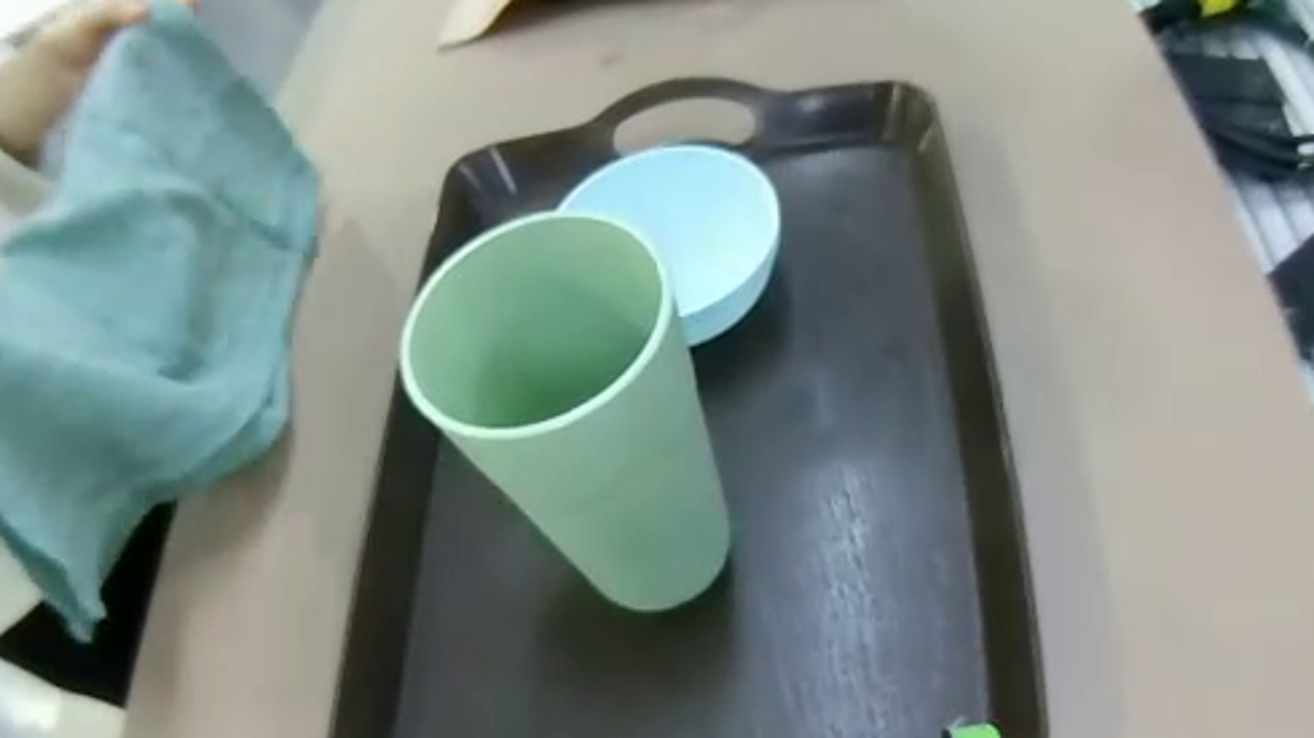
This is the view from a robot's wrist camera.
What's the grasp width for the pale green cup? approx. 75 millimetres
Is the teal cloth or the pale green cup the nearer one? the pale green cup
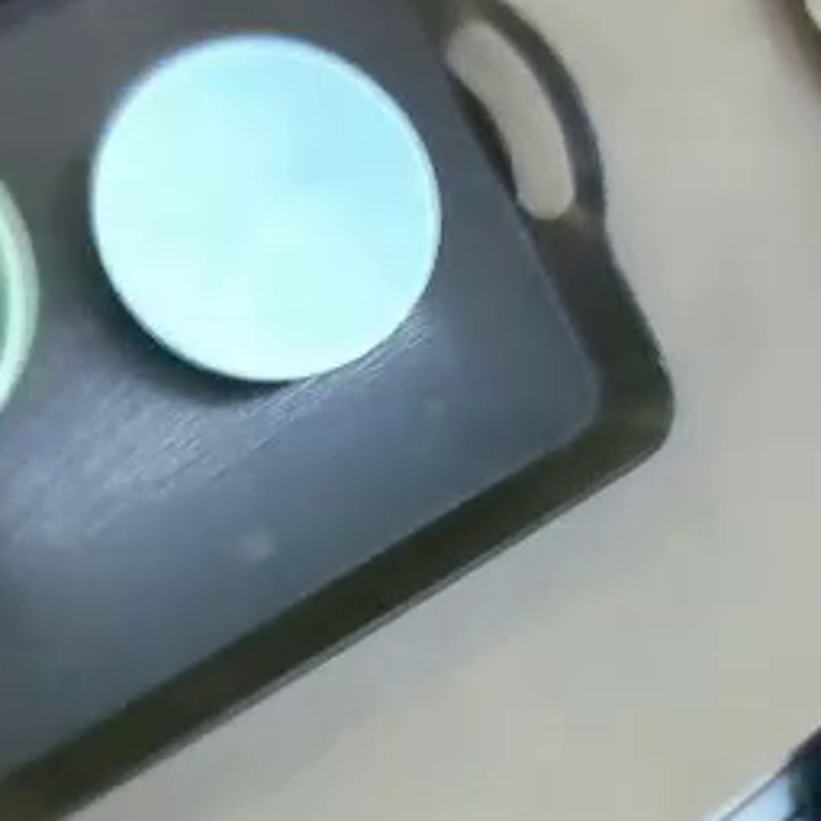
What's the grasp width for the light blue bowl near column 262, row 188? approx. 116 millimetres
